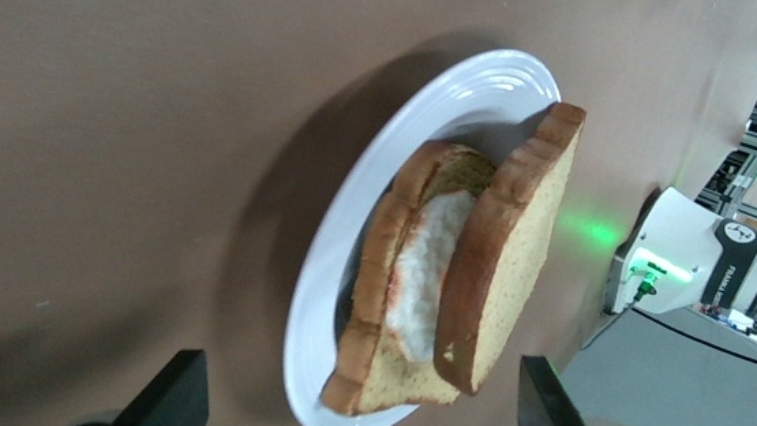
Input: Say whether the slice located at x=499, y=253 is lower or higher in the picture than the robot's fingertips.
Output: Higher
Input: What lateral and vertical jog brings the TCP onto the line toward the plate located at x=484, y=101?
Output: 2.0 inches right and 3.7 inches up
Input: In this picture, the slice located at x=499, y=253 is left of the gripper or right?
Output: Right
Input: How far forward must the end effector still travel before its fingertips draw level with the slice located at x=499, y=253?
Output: 2.2 inches
